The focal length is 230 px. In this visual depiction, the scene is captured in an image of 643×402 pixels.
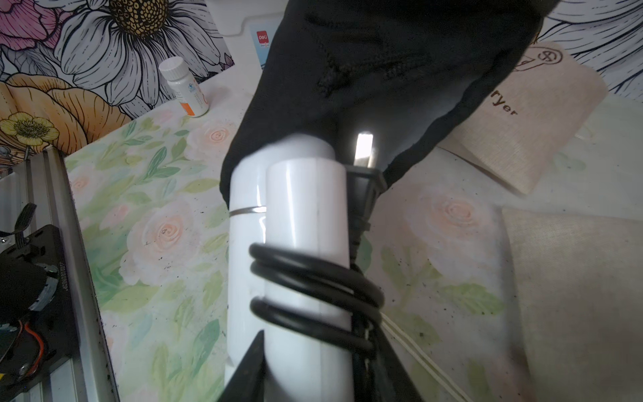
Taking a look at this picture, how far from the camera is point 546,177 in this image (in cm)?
27.2

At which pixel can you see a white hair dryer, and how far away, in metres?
[306,216], 0.074 metres

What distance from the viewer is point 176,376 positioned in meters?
0.210

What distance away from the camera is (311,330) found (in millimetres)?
66

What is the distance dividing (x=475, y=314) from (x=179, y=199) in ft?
1.213

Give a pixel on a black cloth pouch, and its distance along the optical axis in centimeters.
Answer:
(382, 69), 10.3 centimeters

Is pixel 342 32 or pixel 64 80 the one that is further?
pixel 64 80

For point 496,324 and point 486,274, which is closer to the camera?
point 496,324

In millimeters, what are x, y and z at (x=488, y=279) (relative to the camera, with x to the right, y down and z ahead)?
(169, 63, 220)

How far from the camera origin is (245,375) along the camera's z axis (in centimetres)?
6.8

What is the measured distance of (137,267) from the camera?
0.888 ft

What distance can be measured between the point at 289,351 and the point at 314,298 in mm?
16

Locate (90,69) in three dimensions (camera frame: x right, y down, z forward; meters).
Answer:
(-0.393, -0.229, 0.392)

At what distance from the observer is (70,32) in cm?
36.1

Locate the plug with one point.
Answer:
(363, 181)

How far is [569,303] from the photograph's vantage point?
154 millimetres

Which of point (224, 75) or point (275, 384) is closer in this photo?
point (275, 384)

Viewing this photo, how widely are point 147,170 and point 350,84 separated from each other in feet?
1.225

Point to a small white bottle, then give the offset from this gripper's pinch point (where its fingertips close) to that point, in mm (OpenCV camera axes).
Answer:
[187,87], offset (-210, -238, 272)

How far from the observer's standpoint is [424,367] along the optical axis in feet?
0.629

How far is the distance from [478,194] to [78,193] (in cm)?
56.1
